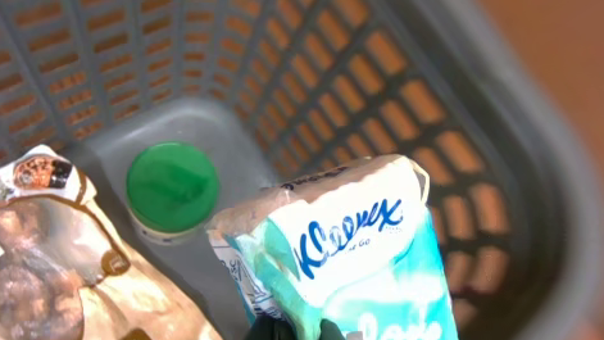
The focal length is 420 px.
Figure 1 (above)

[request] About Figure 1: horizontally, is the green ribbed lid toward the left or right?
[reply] left
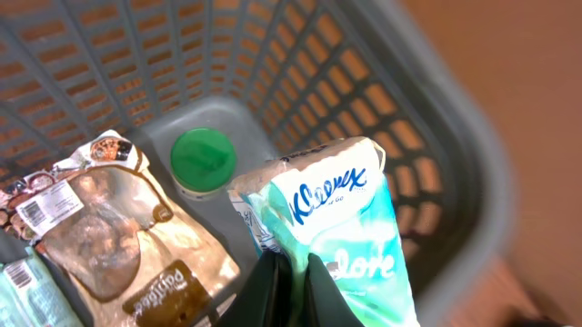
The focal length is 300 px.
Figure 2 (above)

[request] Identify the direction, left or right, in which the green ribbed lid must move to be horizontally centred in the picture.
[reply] right
